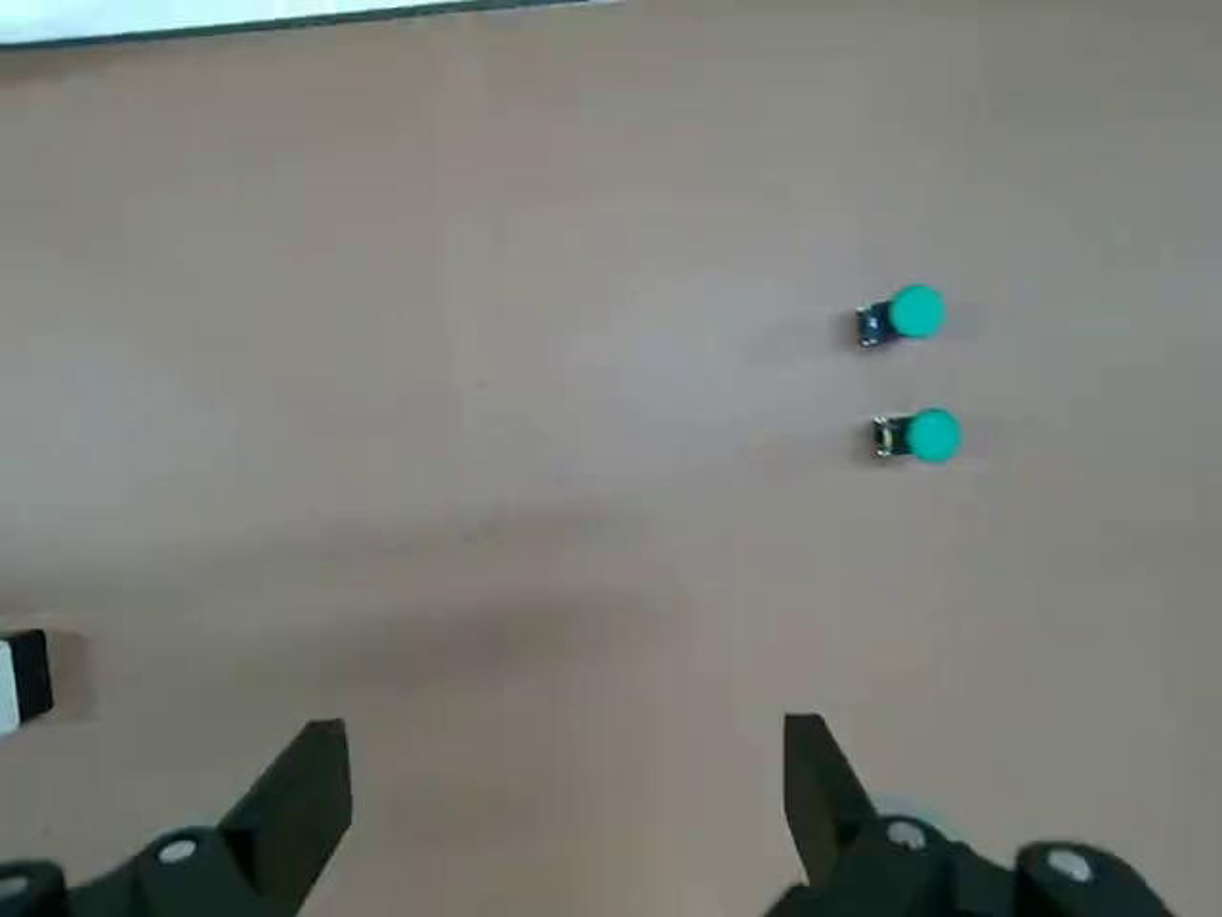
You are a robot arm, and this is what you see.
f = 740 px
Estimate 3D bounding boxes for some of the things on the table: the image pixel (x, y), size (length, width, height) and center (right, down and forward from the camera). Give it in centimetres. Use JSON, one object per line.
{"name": "teal push button", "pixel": [934, 436], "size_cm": [4.4, 3.4, 7.3], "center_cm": [22.7, -1.7, 55.9]}

